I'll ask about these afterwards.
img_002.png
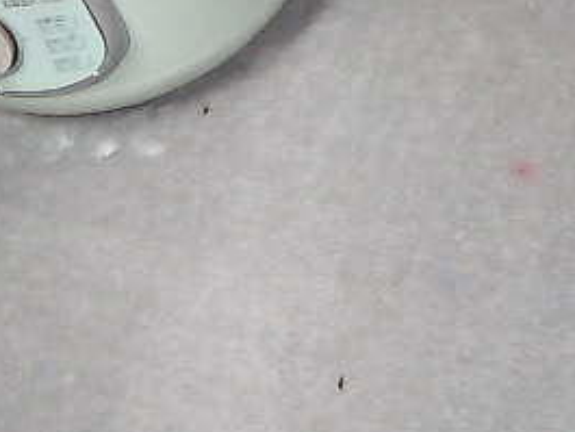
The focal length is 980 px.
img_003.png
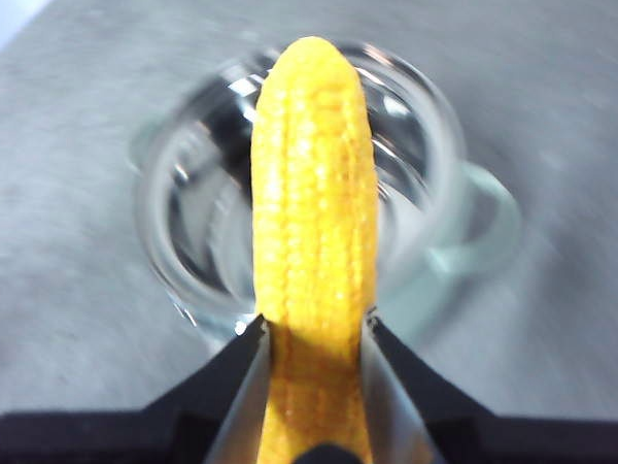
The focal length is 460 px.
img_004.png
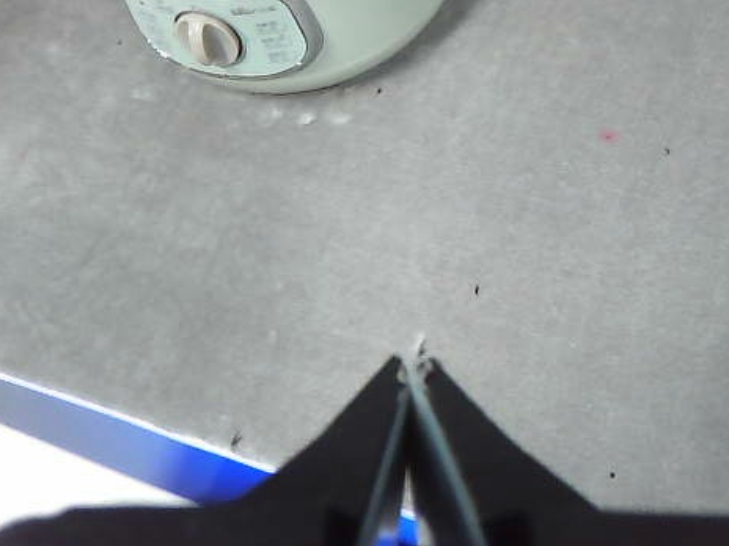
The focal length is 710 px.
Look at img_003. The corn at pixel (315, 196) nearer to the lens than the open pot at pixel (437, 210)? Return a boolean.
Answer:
True
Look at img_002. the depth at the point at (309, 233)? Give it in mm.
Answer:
453 mm
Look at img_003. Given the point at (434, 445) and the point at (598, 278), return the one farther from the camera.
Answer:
The point at (598, 278)
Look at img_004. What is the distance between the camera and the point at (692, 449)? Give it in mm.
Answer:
355 mm
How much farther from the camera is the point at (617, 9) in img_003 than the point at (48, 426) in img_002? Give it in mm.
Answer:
65 mm
